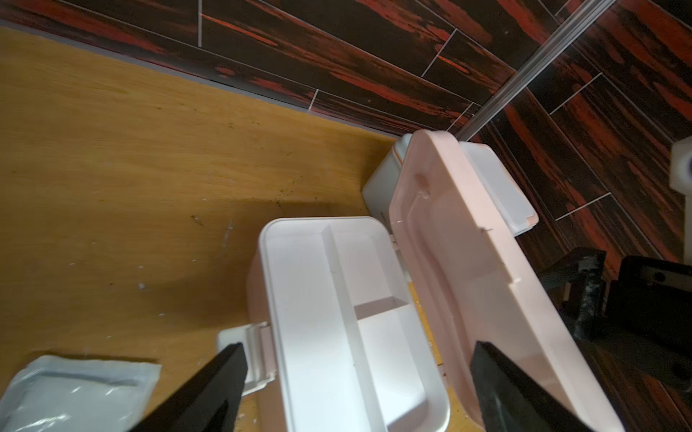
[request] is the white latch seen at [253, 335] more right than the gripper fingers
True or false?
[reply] False
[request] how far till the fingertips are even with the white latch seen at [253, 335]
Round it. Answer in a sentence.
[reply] The gripper's remaining advance to be level with the white latch seen at [253, 335] is 7 cm.
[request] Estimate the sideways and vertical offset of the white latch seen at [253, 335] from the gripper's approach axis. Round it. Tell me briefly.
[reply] Go 8 cm to the left and 8 cm down.
